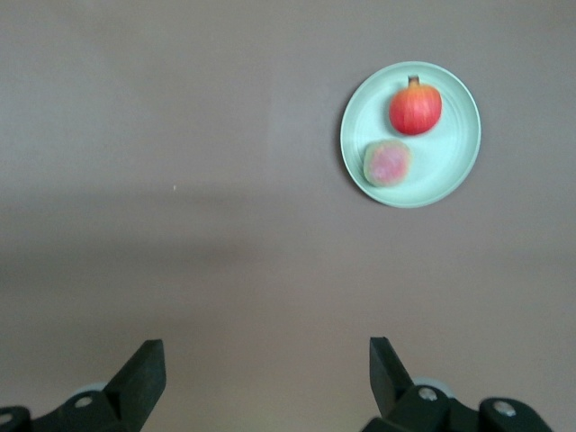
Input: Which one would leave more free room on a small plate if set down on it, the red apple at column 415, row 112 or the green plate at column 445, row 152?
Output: The red apple
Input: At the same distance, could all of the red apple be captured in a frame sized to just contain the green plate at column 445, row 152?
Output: Yes
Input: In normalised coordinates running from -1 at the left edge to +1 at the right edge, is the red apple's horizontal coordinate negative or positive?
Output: Positive
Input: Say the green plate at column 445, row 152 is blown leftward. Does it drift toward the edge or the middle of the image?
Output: The middle
